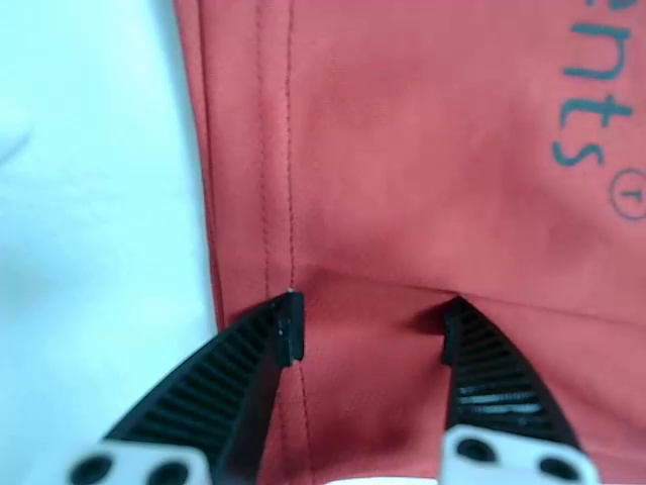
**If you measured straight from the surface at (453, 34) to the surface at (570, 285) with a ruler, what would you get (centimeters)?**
The distance of the surface at (453, 34) from the surface at (570, 285) is about 7 centimeters.

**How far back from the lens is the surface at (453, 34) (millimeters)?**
The camera is separated from the surface at (453, 34) by 99 millimeters.

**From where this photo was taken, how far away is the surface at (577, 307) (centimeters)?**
Looking through the camera, the surface at (577, 307) is about 12 centimeters away.

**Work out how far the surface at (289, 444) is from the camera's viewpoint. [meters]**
From the viewpoint of this photo, the surface at (289, 444) is 0.13 meters away.

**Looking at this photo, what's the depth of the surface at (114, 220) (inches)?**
The surface at (114, 220) sits 5 inches from the camera.

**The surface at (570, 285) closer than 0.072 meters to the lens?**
No.

